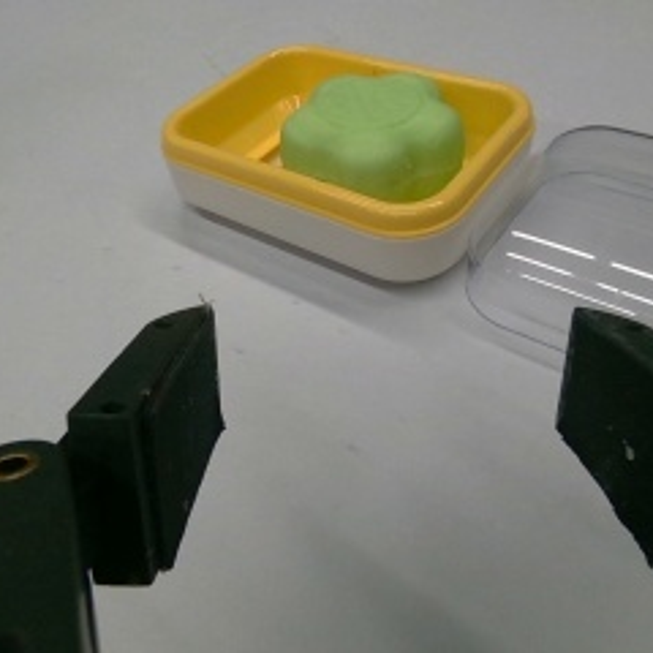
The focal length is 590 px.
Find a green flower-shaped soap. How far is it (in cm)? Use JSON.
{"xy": [374, 134], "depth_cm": 19.5}
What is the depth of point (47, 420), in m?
0.188
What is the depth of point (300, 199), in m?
0.199
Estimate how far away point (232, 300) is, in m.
0.215
